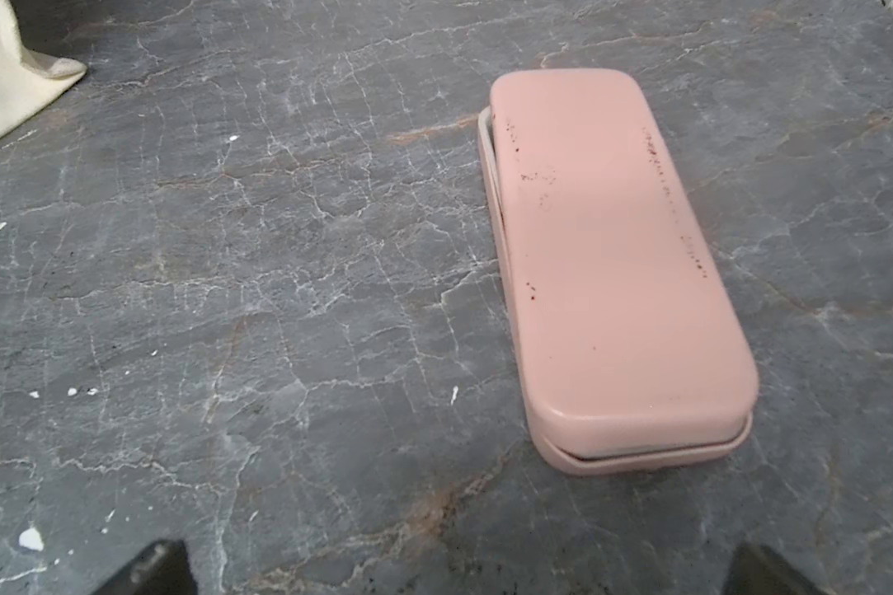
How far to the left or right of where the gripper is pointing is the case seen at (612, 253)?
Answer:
Right: 4.7 centimeters.
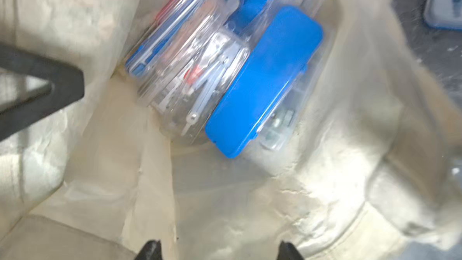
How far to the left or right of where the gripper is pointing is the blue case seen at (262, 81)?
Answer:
Right: 3.5 centimeters.
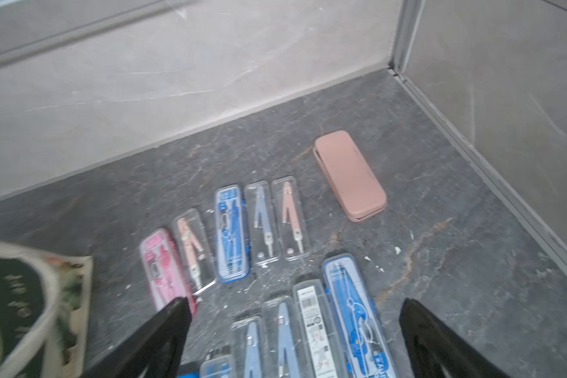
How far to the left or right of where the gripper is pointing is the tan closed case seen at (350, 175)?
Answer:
Right: 8.4 centimeters.
